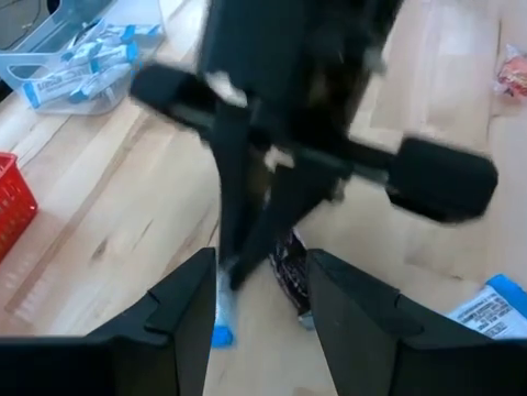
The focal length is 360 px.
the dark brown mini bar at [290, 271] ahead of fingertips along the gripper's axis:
107 millimeters
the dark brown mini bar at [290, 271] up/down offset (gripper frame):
67 millimeters down
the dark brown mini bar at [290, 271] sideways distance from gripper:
29 millimeters to the right
